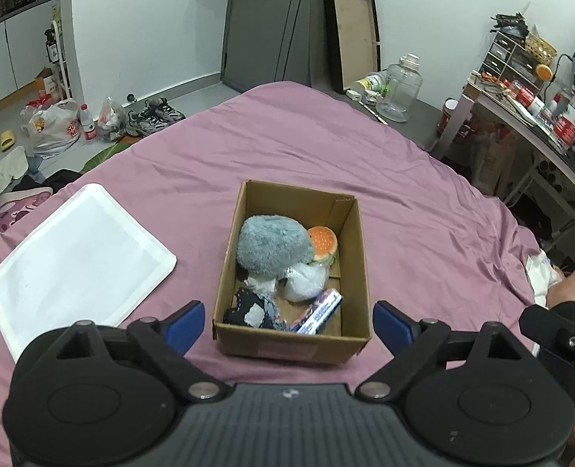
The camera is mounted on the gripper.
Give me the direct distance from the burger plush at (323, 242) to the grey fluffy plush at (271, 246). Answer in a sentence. The straight-line distance between the burger plush at (323, 242) and the grey fluffy plush at (271, 246) is 9.4 centimetres.
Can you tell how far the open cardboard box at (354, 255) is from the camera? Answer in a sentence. The depth of the open cardboard box at (354, 255) is 34.9 centimetres.
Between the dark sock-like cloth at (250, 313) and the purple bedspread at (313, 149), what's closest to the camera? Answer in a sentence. Of the dark sock-like cloth at (250, 313) and the purple bedspread at (313, 149), nearest the camera position is the dark sock-like cloth.
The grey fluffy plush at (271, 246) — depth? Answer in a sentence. From where the picture was taken, the grey fluffy plush at (271, 246) is about 32.4 centimetres away.
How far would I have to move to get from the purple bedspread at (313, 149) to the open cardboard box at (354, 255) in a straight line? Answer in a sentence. Measured point to point, the purple bedspread at (313, 149) and the open cardboard box at (354, 255) are 31.6 centimetres apart.
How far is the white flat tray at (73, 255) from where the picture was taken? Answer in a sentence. Measured from the camera, the white flat tray at (73, 255) is 35.6 centimetres away.
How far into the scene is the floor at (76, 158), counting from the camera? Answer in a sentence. The floor at (76, 158) is at a depth of 107.2 centimetres.
